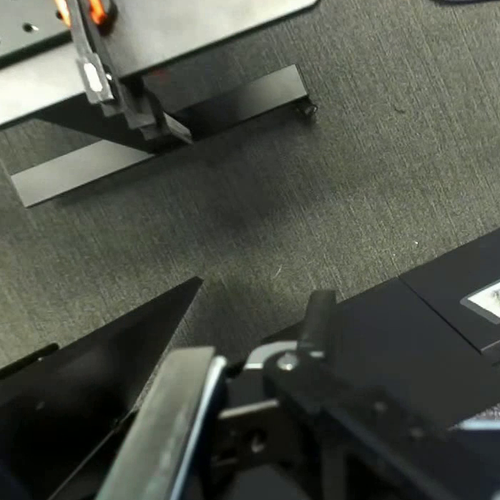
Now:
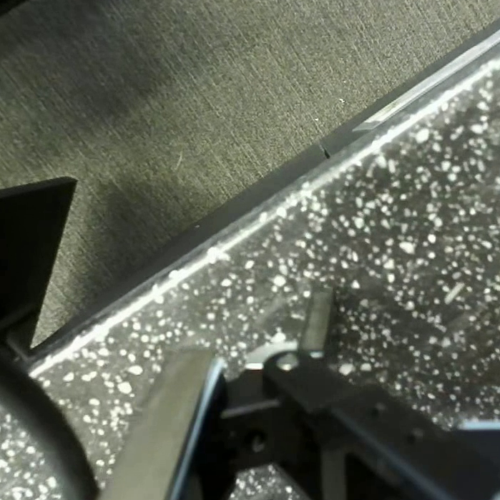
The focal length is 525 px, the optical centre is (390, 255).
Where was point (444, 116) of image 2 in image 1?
out of view
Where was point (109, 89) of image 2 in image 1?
[236, 209]
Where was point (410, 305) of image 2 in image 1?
out of view
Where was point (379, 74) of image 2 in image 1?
[448, 226]
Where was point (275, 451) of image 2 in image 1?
on the gripper
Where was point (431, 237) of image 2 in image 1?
out of view
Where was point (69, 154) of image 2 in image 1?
[193, 254]
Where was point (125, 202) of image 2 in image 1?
[228, 298]
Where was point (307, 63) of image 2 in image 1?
[393, 210]
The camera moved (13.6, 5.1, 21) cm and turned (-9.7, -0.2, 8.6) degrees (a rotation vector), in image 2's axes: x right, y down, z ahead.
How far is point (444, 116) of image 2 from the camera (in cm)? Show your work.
Same point in image 1: out of view, so can't triangulate
Depth by eye ~ 15.4 cm
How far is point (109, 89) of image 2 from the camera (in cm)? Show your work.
Same point in image 1: (236, 209)
Lens distortion: small
Corrected for the turn = (236, 209) rotated by (9.7, 0.2, -8.6) degrees = (222, 142)
Shift in x = 222 - 109 = 113 px
Pixels from centre = 222 - 390 = -168 px
Depth = (focal length * move right - pixels from centre * move ahead) / shift = (525 * 13.6 - (-168) * 21) / 113 = (7140 - (-3528)) / 113 = 10668 / 113 = 94.4 cm
